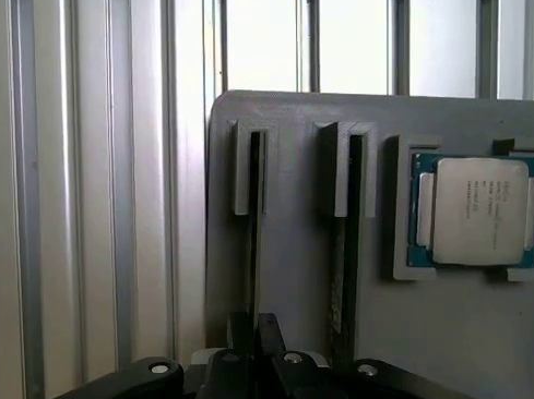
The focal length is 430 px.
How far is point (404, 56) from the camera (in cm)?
18.7
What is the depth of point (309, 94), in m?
0.175
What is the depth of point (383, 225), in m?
0.176
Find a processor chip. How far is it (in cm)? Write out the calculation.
Location: (473, 203)
Edges: (472, 265), (476, 157)
Size in pixels = √((476 − 472)² + (265 − 157)²) = 108 px
Actual size ≈ 4.2 cm
Depth = focal length × actual size ÷ size in pixels = 430 × 4.2 ÷ 108 = 16.7 cm
